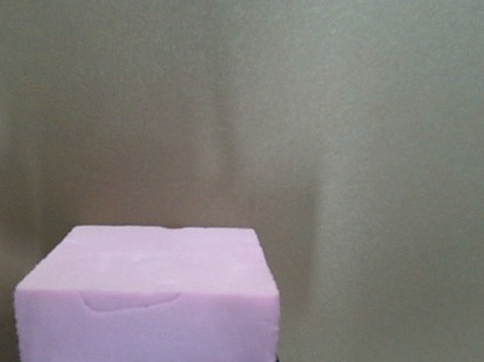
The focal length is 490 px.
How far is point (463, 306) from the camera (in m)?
0.168
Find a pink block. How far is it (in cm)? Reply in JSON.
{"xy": [149, 323], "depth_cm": 11.0}
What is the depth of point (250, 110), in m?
0.158
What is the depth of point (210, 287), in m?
0.110
